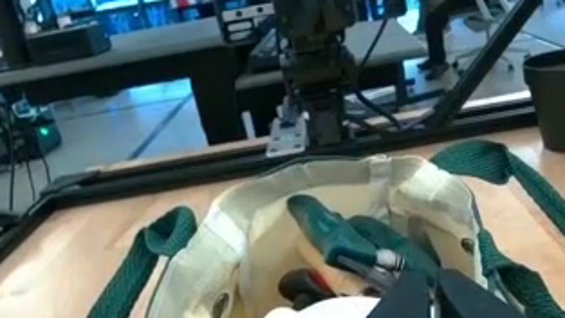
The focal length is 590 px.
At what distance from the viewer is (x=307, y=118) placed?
77.3cm

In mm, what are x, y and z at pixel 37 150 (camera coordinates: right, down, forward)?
(-1544, -44, 4006)

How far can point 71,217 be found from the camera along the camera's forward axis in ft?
2.479

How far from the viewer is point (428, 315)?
8.4 cm

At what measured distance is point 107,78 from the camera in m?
1.133

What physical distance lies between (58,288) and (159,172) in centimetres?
27.9

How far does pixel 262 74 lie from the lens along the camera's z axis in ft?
3.639

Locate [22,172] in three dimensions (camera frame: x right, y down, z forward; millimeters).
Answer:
(-1675, 97, 4106)

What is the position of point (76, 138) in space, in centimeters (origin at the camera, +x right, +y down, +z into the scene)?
(-136.5, -13.3, 420.5)

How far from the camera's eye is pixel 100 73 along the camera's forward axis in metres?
1.130

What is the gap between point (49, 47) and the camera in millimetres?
1159

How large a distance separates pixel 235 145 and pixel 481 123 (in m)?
0.358

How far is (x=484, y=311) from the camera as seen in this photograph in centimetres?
8.1

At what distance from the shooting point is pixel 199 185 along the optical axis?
780 mm

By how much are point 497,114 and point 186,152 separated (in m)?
0.447

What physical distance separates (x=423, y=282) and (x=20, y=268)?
62.1 centimetres
